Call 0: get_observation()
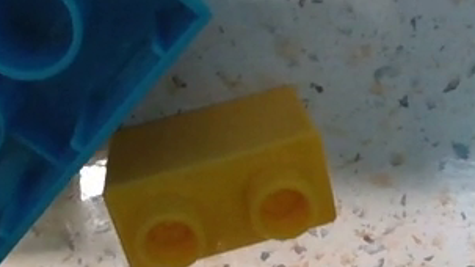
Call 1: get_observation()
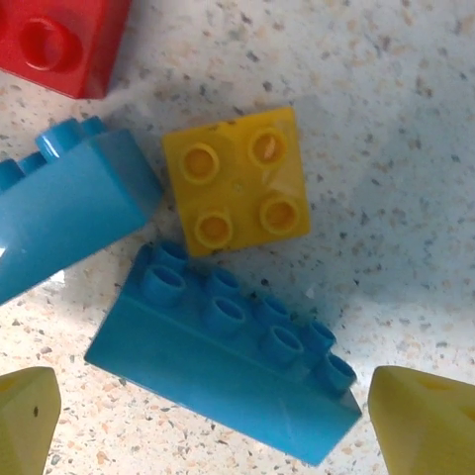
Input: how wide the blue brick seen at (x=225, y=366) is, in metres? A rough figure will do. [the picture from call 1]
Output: The width across the blue brick seen at (x=225, y=366) works out to 0.04 m.
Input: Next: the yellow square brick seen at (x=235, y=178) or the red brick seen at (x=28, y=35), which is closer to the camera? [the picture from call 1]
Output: For the yellow square brick seen at (x=235, y=178) versus the red brick seen at (x=28, y=35), closer to the camera is the red brick.
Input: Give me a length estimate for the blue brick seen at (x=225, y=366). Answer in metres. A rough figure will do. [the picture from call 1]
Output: The object referred to as the blue brick seen at (x=225, y=366) is roughly 0.06 m long.
